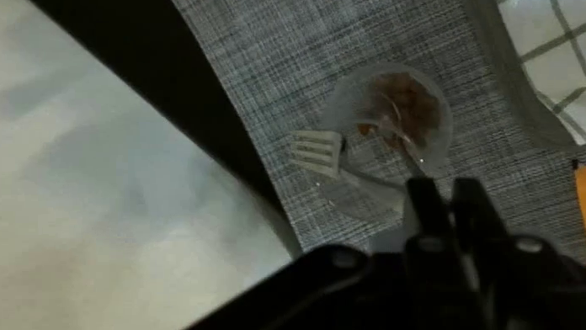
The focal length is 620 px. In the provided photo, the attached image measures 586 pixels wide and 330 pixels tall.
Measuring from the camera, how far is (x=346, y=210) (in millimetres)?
516

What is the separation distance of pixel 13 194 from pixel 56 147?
5.6 cm

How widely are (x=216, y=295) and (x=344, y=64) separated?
195 mm

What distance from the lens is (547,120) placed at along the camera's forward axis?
416mm

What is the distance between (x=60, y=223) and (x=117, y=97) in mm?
142

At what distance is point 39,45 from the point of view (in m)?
0.500

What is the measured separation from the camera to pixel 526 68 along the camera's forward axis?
1.218ft

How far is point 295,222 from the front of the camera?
528 millimetres

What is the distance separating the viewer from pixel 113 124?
495 millimetres

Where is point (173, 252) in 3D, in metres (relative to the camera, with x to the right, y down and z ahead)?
(-0.086, 0.063, 0.457)

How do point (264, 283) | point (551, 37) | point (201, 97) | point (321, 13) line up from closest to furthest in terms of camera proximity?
point (264, 283)
point (551, 37)
point (321, 13)
point (201, 97)

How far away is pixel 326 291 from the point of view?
110 millimetres

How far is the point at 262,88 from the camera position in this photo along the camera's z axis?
490 millimetres

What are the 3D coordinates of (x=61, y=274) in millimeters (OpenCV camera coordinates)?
(-141, 67, 390)

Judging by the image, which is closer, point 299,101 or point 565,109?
point 565,109

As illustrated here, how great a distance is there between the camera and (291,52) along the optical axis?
0.468 m

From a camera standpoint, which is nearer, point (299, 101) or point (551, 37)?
point (551, 37)

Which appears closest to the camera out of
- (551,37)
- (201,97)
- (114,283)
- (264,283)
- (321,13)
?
(264,283)

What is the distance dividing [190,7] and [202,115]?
0.299ft

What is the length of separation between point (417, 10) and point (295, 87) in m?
0.112

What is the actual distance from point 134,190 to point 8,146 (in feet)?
0.293

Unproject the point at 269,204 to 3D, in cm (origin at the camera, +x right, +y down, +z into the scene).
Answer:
(-2.0, 3.4, 54.5)

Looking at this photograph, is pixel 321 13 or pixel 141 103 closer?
pixel 321 13
